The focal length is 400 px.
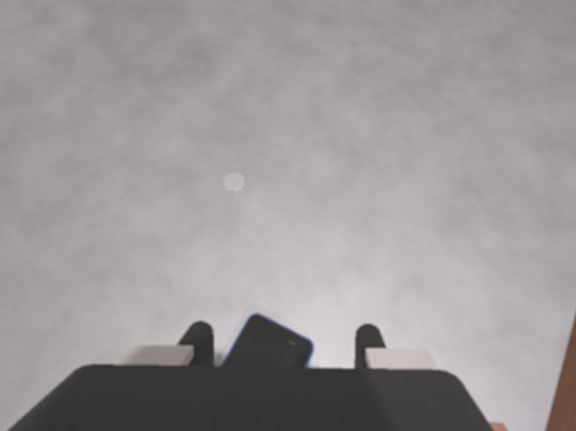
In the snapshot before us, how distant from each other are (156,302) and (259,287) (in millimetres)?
102

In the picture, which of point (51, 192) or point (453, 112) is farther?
point (453, 112)

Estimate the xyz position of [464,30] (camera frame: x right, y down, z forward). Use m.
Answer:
(0.277, -0.290, 0.609)

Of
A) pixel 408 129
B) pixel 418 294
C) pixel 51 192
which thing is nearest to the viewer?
pixel 418 294

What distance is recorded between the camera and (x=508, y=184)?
0.472 m

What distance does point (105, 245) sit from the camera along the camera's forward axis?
0.434 meters

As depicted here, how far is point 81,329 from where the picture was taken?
39.2 centimetres

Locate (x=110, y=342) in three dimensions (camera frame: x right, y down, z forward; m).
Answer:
(-0.165, 0.118, 0.387)

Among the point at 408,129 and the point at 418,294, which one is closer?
the point at 418,294

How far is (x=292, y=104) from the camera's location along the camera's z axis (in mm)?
531

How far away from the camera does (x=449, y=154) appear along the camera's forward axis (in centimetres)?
49.2

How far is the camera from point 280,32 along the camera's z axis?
60.0 cm

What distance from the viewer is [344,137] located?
0.505 metres

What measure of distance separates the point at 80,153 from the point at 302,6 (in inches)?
15.62

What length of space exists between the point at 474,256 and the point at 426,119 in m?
0.197

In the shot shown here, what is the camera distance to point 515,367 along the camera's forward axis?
1.219 ft

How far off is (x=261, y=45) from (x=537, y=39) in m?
0.428

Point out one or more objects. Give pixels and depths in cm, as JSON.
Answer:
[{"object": "coin", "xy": [233, 181], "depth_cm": 47.0}]
